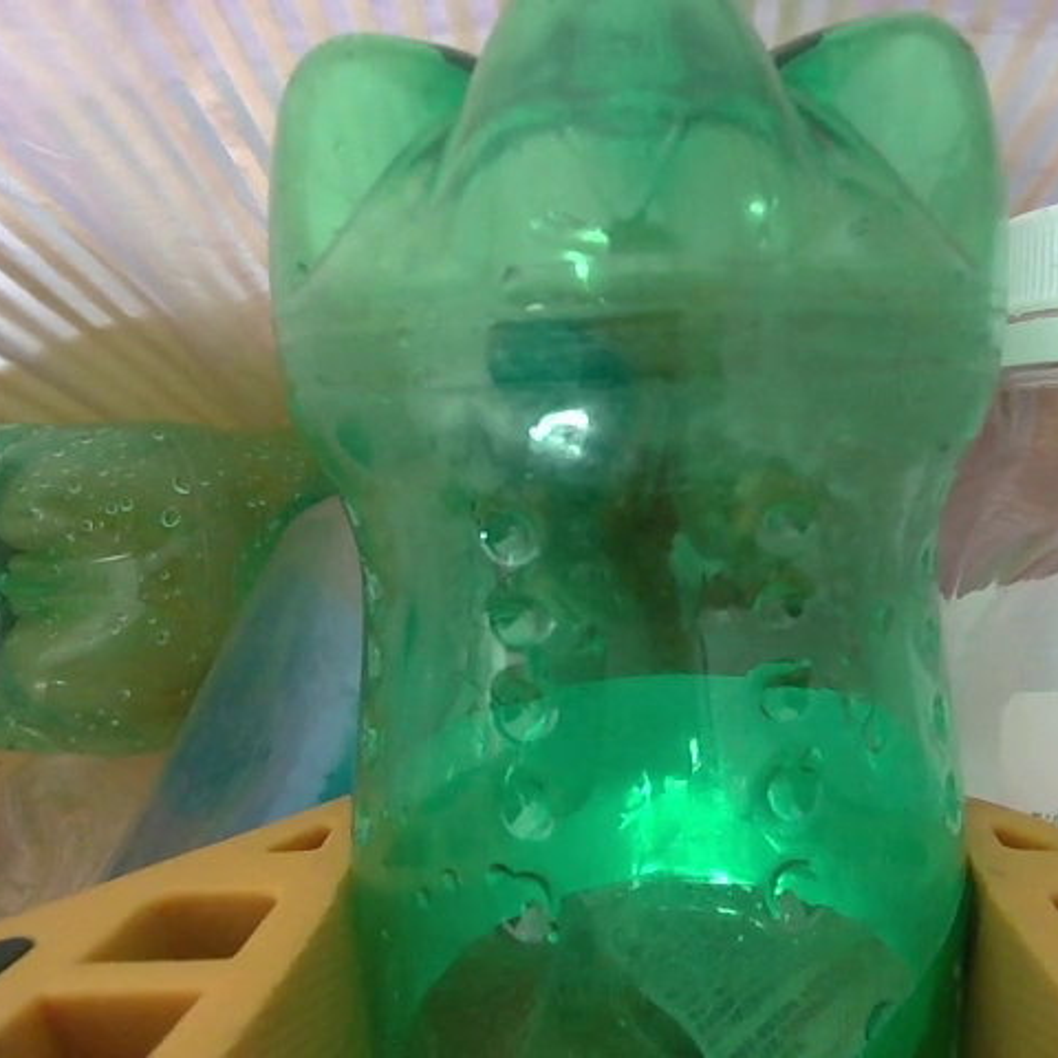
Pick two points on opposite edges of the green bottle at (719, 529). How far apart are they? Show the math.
Actual size ≈ 5.2 cm
Opposite edges: (353, 529), (937, 529)
Size in pixels = 937 - 353 = 584 px
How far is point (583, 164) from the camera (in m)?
0.07
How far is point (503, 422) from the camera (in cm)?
6.6
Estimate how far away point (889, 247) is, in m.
0.07
